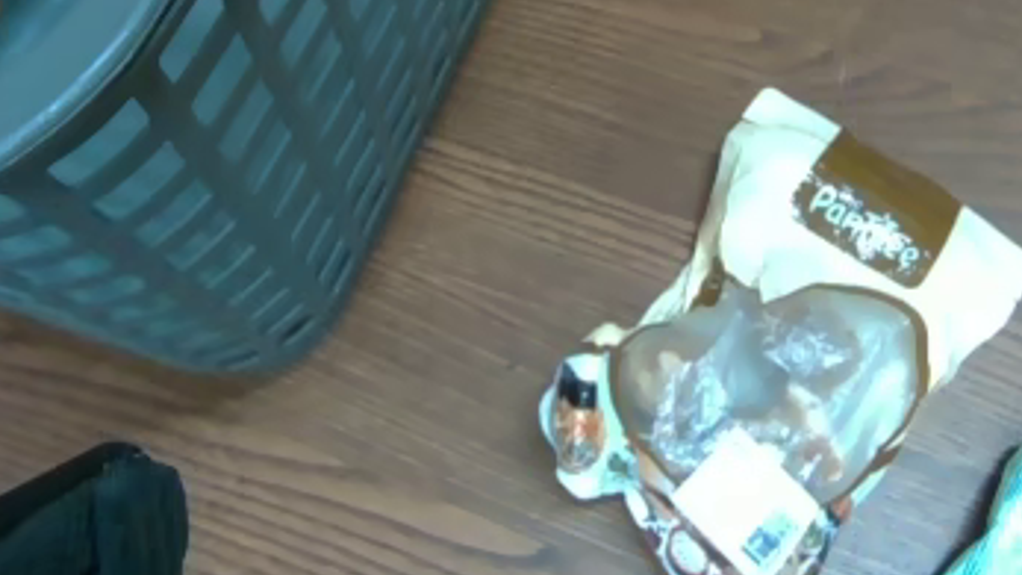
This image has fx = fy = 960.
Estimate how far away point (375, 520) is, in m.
0.407
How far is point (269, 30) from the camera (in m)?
0.274
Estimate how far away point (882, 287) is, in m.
0.426
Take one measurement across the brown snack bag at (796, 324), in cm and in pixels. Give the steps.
Physical size ~ 21.0 cm
Opposite edges: (647, 542), (904, 168)
Apparent size = sqrt((904 - 647)**2 + (542 - 168)**2) = 454 px
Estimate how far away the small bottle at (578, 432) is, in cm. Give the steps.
Physical size ~ 3.6 cm
Opposite edges: (578, 378), (578, 470)
Apparent size = 470 - 378 = 92 px
Depth = focal length * physical size / apparent size = 960 * 3.6 / 92 = 37.6 cm
